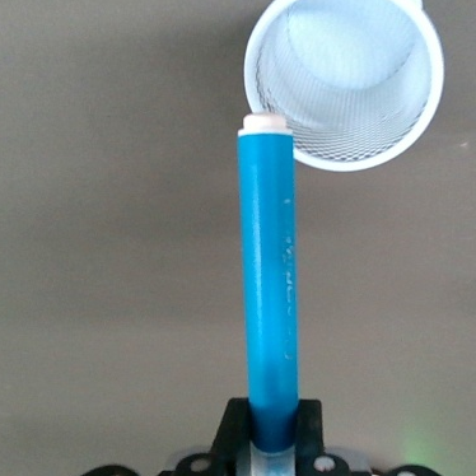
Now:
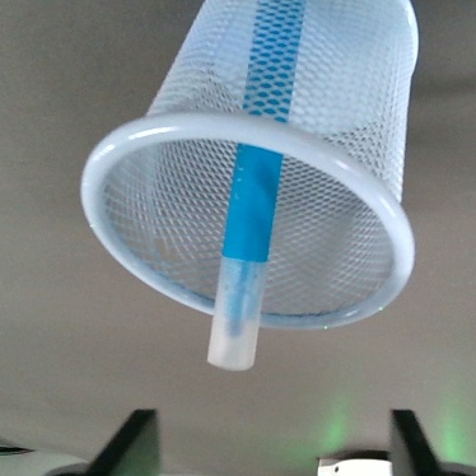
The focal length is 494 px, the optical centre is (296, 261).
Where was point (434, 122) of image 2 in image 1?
hidden
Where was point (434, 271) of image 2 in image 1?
[416, 225]
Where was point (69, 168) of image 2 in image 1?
[141, 122]
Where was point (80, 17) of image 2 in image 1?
out of view
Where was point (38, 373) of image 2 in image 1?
[15, 379]
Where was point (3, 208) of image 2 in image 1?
[65, 163]
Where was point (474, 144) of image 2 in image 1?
[450, 105]
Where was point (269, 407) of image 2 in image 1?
hidden
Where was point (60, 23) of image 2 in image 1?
out of view
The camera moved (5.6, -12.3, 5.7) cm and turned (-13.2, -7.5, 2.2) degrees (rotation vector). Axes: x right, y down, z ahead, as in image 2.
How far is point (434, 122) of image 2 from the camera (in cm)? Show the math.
In image 1: hidden, so can't triangulate
Estimated depth ≈ 20.9 cm
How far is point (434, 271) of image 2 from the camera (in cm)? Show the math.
In image 1: (416, 225)
Lens distortion: small
With the camera's turn undone = (416, 225) rotated by (13.2, 7.5, -2.2) degrees = (491, 96)
Shift in y = 96 − 271 = -175 px
Pixels from centre = 96 − 261 = -165 px
Depth = (focal length × move down − pixels from centre × move ahead) / shift = (494 × (-12.3) − (-165) × 5.7) / (-175) = (-6076.2 − (-940.5)) / (-175) = -5135.7 / (-175) = 29.3 cm
